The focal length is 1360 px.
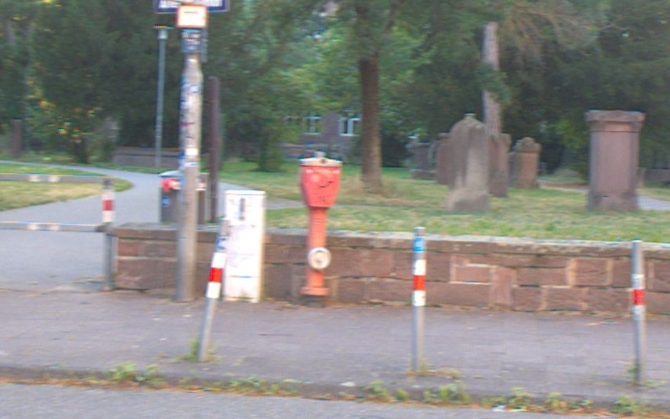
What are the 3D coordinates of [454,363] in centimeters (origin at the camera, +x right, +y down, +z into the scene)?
(85, 104, 971)

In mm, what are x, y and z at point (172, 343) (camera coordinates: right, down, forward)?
(-1216, 956, 10358)

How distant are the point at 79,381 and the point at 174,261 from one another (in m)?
3.40

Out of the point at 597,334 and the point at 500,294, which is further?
the point at 500,294

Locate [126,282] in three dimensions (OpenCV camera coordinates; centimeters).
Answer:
(-190, 63, 1255)

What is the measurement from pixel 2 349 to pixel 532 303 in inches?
183

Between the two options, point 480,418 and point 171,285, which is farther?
point 171,285

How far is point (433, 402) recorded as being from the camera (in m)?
8.85

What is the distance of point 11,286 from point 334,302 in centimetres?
316

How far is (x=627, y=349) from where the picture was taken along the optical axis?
10.6 m

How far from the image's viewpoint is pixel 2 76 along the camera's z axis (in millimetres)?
75293

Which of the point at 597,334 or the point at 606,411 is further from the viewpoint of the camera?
the point at 597,334

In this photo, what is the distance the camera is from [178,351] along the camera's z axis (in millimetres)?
9982

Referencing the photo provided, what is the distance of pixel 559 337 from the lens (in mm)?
10970

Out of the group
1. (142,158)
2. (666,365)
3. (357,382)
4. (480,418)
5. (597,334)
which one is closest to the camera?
(480,418)

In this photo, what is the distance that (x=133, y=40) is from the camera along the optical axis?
173 ft

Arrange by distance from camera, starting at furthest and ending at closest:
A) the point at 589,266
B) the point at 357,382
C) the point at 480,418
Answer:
the point at 589,266
the point at 357,382
the point at 480,418

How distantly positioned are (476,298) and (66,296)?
3754 mm

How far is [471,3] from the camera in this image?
87.8ft

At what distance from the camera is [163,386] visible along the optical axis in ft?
29.7

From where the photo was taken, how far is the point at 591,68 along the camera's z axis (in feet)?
155

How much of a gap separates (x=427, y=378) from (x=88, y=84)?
45749 mm

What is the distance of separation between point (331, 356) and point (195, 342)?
1.00m
